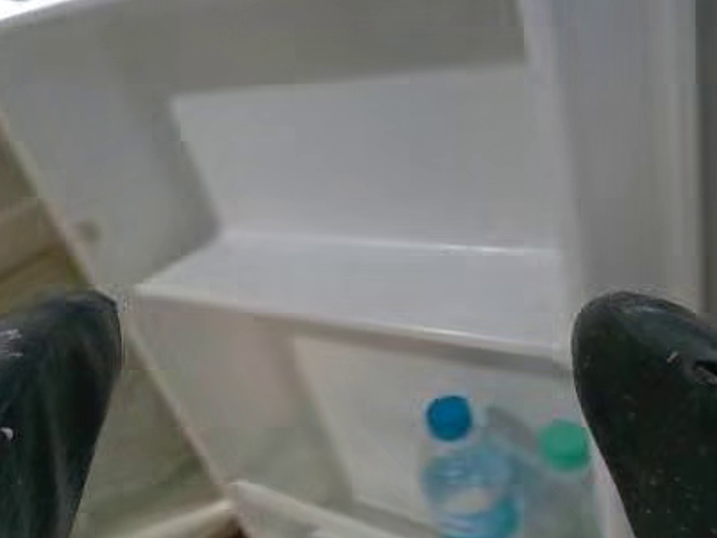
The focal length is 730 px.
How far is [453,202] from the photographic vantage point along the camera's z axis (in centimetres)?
38.3

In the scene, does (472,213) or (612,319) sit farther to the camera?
(472,213)

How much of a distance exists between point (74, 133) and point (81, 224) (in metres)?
0.06

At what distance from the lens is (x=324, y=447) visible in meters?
0.64

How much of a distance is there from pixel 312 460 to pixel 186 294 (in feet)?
0.89

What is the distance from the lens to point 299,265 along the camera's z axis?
17.14 inches

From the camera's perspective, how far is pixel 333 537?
1.964ft

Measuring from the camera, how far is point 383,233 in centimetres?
42.2

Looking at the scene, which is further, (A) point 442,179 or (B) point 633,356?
(A) point 442,179

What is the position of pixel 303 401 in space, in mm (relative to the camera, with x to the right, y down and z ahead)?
(-48, 112, 615)

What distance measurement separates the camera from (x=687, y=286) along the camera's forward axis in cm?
33.8

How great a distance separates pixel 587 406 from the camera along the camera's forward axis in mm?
102

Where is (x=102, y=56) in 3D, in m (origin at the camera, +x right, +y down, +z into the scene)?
(-0.160, -0.132, 0.444)

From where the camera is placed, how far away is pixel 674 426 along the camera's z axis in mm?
79

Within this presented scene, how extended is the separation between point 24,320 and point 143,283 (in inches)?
16.43

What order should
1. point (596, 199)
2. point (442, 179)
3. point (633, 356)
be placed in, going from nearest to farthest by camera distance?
point (633, 356)
point (596, 199)
point (442, 179)

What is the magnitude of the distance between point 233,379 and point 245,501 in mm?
116
